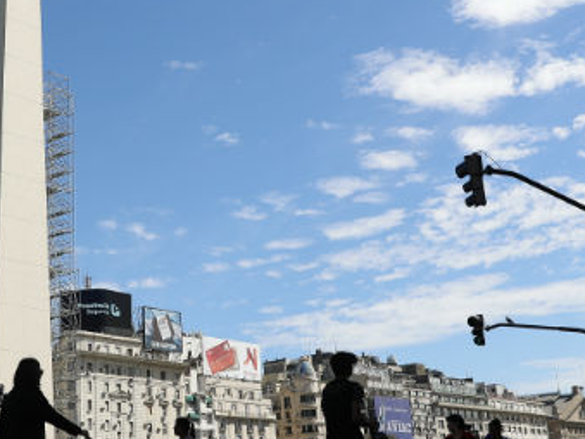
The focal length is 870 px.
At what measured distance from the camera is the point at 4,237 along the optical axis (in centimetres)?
3001

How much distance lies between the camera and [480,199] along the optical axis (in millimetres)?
14905

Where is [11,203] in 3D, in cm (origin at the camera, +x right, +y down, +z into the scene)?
(-1012, -60, 3058)

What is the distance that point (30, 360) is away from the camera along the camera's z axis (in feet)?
21.5

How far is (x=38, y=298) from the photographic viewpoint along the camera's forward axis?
30.4 meters

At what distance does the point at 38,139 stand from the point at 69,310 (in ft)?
144

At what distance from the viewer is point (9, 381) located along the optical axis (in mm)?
28865

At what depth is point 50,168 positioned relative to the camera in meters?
61.4

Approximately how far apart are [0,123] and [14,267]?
5466mm

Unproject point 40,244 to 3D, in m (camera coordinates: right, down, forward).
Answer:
(-9.20, 0.91, 31.11)

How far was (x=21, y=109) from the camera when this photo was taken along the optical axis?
3207cm

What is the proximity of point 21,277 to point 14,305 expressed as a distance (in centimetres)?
108

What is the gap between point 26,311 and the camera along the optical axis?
98.2 ft

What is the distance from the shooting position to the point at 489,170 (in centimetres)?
1504

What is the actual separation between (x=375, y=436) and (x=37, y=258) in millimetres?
25128

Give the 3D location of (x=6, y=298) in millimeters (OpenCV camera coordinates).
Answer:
(-9917, 2718, 29346)

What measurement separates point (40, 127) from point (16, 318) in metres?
7.67

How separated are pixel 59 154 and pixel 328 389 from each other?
55.2 m
